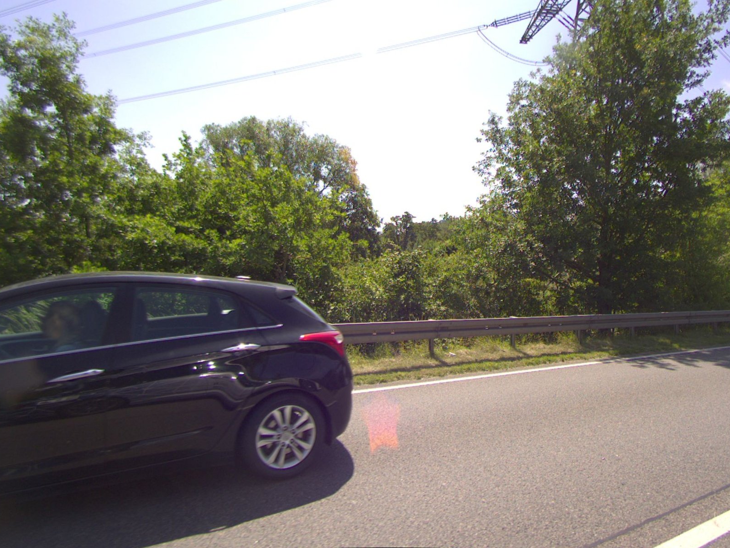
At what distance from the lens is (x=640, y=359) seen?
8.05m

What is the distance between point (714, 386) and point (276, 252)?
31.0 ft

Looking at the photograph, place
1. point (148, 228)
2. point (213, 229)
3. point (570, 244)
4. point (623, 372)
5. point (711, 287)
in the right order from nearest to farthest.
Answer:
point (623, 372)
point (148, 228)
point (213, 229)
point (570, 244)
point (711, 287)

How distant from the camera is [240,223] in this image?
1213cm

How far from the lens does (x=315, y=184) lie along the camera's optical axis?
10.3m

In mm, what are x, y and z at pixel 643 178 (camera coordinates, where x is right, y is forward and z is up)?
(9706, 15109, 3197)

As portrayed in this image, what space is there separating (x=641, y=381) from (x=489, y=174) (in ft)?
29.2

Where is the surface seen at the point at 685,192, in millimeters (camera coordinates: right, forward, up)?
(8870, 11921, 2154)

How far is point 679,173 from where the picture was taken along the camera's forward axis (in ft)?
46.9

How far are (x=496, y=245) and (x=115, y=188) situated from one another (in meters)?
10.3

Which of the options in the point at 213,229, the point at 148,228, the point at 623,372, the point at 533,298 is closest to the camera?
the point at 623,372

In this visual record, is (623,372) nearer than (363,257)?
Yes

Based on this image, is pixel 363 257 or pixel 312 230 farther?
pixel 363 257

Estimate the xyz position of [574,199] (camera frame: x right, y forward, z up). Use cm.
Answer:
(638, 1333, 218)

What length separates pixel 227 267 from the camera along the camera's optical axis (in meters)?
10.9

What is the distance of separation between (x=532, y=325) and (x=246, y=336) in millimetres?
6683

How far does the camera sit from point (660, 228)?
1328cm

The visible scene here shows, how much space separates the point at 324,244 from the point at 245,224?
83.4 inches

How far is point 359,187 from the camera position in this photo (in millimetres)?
31884

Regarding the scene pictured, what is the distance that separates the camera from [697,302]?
14264 mm

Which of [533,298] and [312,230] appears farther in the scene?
[533,298]

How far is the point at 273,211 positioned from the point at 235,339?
7757 mm

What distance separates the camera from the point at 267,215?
1082 centimetres
